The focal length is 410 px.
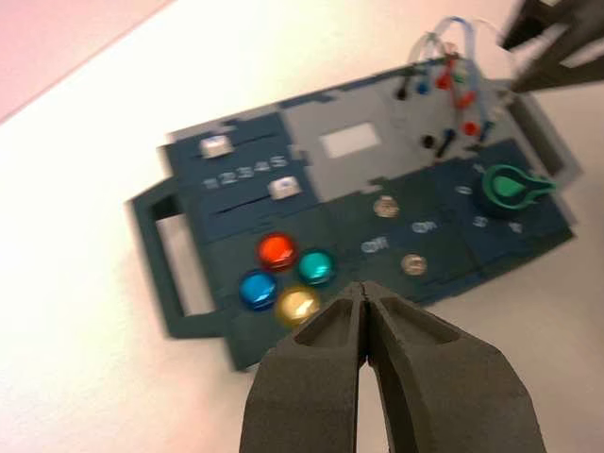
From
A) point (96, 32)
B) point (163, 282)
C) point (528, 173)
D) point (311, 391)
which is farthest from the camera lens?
point (96, 32)

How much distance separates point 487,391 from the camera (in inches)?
2.72

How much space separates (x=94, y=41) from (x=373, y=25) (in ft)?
1.122

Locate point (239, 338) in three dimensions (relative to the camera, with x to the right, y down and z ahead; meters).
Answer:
(-0.045, 0.082, 0.303)

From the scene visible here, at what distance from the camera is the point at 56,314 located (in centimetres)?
39.2

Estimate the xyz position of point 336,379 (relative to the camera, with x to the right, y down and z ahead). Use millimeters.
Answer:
(7, 29, 76)

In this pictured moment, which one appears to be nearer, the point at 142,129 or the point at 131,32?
the point at 142,129

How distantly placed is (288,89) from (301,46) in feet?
0.223

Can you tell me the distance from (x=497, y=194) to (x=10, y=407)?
0.449 meters

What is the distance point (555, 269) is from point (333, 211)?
0.863 ft

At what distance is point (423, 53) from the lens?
514 millimetres

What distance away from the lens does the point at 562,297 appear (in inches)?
15.96

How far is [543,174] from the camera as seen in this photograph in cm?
35.8

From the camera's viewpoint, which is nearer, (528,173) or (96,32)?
(528,173)

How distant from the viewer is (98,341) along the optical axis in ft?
1.262

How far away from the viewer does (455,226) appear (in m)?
0.338

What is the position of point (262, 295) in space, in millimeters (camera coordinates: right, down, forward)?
(-28, 51, 306)

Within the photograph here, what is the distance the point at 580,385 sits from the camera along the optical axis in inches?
14.77

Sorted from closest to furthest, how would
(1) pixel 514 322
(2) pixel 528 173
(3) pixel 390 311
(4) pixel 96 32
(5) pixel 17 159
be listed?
(3) pixel 390 311 < (2) pixel 528 173 < (1) pixel 514 322 < (5) pixel 17 159 < (4) pixel 96 32

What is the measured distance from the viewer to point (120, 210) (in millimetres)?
429

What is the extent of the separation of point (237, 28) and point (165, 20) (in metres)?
0.088

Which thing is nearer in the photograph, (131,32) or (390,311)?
(390,311)
